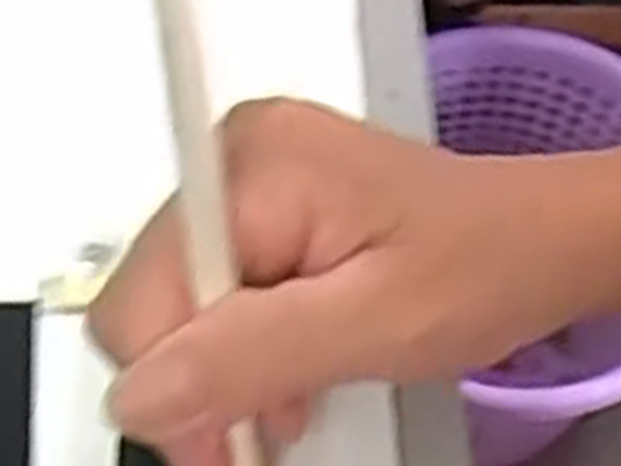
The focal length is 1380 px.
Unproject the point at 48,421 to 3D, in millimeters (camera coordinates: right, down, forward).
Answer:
(-63, 45, 331)

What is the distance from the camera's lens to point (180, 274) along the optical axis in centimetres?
27.8

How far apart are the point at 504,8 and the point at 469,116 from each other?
0.276 feet

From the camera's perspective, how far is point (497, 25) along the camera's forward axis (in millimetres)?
943

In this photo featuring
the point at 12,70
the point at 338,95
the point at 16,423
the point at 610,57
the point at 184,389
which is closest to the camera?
the point at 184,389

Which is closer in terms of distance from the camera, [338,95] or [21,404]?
[21,404]

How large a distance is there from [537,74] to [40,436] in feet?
2.258

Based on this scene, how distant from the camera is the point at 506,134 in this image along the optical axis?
3.314ft

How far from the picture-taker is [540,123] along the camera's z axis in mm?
995

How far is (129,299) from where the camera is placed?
0.287m

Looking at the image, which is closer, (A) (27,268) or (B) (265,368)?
(B) (265,368)

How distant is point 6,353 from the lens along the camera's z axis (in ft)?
1.111

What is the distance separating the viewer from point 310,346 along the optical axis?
0.270 m

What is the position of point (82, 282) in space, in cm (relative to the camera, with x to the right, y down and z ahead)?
(-5.7, 1.2, 34.7)

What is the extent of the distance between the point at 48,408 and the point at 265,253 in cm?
8.6

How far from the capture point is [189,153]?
0.877 feet

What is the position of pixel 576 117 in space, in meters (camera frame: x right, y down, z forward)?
(0.191, -0.082, 0.982)

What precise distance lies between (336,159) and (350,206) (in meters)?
0.011

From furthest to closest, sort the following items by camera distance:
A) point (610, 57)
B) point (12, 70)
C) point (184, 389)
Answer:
1. point (610, 57)
2. point (12, 70)
3. point (184, 389)

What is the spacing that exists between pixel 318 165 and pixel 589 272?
0.072 metres

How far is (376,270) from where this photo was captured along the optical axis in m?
0.278

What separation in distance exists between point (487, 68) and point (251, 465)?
704 mm

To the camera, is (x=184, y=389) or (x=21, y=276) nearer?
(x=184, y=389)
